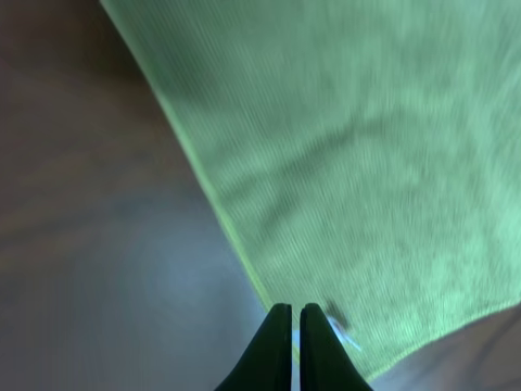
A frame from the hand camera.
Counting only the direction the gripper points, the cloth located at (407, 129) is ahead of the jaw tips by 11.2 centimeters.
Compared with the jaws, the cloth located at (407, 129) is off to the right.
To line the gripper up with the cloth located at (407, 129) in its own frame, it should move 6.1 centimeters right and 2.2 centimeters up.
